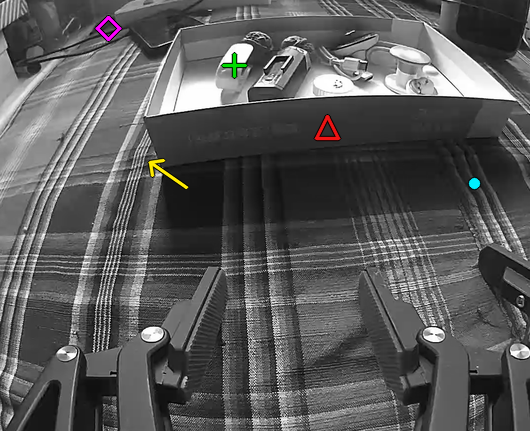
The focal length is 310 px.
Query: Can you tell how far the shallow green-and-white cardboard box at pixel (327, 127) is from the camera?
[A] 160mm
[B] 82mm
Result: A
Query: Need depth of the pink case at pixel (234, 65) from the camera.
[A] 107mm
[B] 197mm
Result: B
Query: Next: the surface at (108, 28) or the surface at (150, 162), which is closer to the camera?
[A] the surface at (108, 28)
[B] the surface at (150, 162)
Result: B
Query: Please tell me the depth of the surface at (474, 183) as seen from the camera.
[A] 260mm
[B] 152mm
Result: B
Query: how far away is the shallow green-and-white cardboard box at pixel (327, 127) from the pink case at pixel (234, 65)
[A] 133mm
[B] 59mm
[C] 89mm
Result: C
